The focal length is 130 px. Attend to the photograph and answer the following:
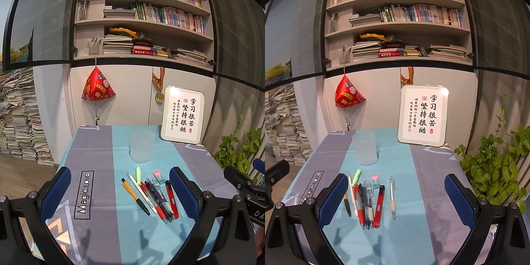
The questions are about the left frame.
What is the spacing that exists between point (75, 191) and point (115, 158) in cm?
18.0

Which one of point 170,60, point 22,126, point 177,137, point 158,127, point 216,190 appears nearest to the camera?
point 216,190

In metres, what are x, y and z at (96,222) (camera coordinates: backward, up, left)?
(-0.217, -0.201, 0.076)

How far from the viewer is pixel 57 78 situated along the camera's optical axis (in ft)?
1.96

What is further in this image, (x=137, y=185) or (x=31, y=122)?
(x=31, y=122)

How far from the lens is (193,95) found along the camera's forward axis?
1.652 ft

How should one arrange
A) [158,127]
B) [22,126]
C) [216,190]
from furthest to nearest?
1. [22,126]
2. [158,127]
3. [216,190]

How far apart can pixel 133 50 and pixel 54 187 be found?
79.6 centimetres

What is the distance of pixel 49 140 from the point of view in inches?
31.30

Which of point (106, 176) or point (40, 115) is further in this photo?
point (40, 115)

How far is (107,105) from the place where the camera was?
787 millimetres

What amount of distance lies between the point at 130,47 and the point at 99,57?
20.8cm

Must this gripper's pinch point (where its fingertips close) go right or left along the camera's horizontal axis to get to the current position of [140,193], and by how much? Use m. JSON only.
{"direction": "right", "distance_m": 0.035}

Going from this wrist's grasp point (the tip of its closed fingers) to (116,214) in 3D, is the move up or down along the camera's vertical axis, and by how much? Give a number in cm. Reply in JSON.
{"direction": "down", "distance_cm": 15.4}

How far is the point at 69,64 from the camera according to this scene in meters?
0.62

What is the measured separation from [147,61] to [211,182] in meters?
0.72

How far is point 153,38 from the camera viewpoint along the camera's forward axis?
802mm

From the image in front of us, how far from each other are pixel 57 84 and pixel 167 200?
31.08 inches

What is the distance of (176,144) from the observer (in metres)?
0.51

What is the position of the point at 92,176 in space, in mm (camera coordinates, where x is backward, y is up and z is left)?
(-340, -130, 116)

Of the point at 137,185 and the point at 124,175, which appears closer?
the point at 137,185

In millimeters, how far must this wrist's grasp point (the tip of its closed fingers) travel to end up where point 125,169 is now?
261

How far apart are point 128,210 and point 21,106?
1.10m

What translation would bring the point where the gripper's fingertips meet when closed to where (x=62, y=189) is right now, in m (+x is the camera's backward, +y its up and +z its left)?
(0.046, -0.012, 0.045)

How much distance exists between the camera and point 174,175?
103mm

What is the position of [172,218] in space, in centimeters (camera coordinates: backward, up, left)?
(-23.4, -20.2, -9.9)

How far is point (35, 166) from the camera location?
0.92 meters
